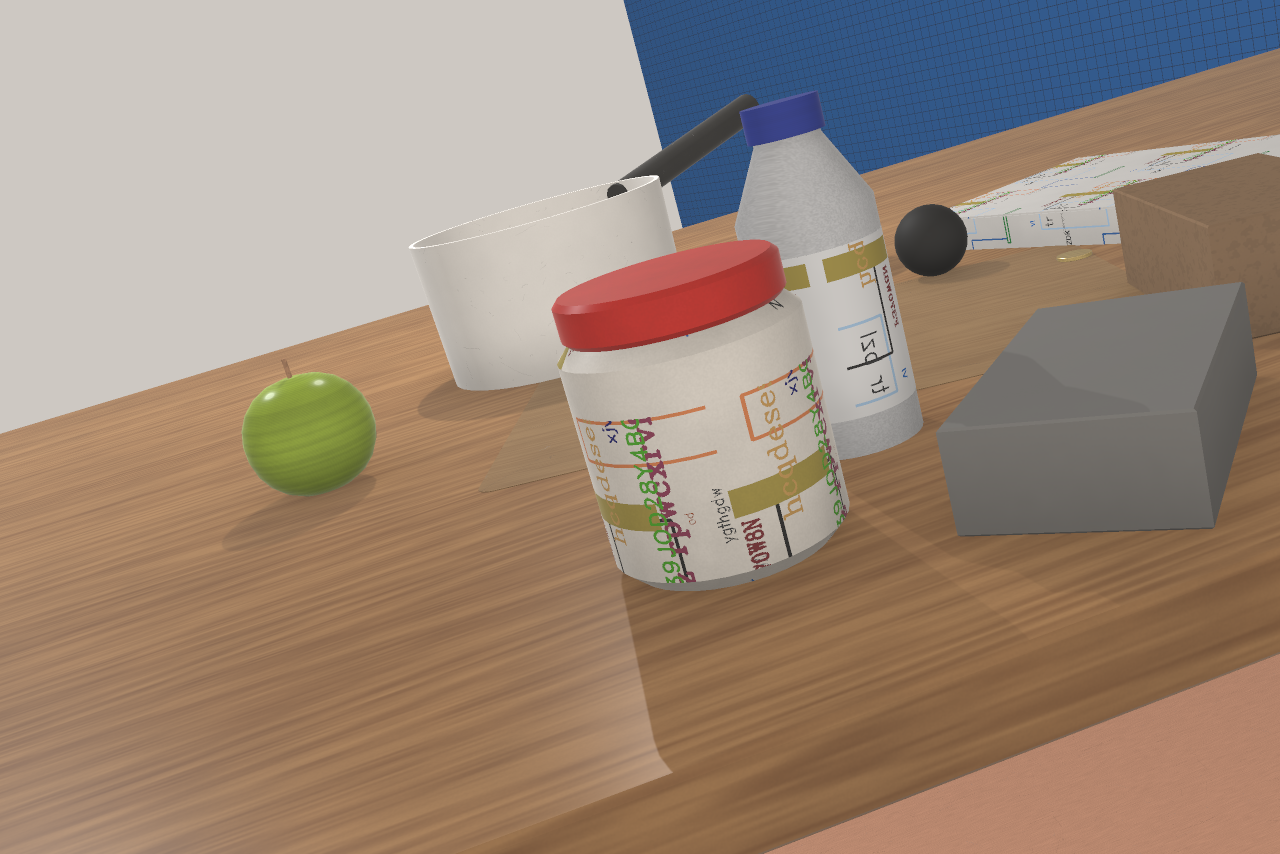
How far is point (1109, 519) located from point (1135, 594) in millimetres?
40

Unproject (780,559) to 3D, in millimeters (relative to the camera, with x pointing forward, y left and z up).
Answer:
(376, -43, -41)

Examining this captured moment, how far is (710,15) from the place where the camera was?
5.273 metres

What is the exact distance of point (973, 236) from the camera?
779 mm

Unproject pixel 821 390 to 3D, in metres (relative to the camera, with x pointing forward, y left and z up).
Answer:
(0.393, -0.058, 0.012)

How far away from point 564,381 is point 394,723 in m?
0.116

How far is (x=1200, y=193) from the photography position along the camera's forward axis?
20.56 inches

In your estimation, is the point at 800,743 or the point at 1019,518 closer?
the point at 800,743

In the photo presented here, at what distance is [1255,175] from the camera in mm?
527

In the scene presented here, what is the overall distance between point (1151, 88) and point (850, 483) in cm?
113.7

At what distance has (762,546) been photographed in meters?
0.374

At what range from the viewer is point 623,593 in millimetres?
401

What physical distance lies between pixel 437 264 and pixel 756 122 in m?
0.346

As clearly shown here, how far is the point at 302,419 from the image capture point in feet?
1.964

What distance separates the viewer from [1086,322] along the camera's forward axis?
429mm

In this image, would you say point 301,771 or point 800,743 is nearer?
point 800,743

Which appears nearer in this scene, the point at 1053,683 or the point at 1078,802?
the point at 1053,683
